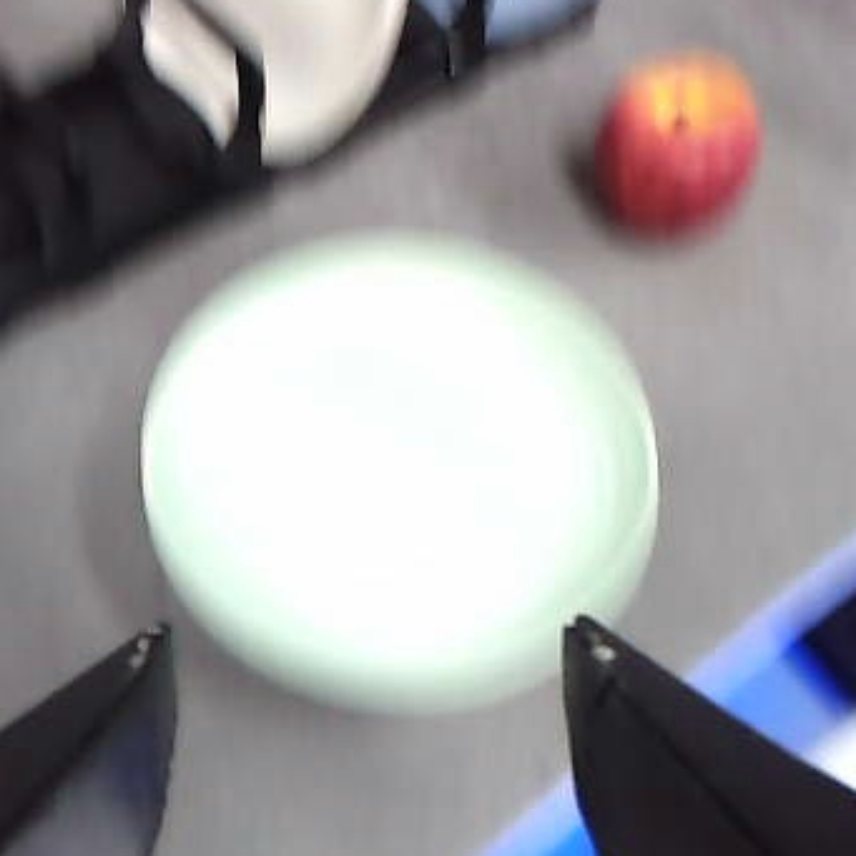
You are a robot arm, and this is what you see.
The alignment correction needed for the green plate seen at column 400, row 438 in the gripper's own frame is 0.01 m right and 0.09 m down.
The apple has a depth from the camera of 0.50 m.
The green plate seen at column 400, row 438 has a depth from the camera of 0.46 m.
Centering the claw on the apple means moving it 0.13 m right and 0.02 m up.
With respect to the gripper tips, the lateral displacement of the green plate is 0.01 m right.
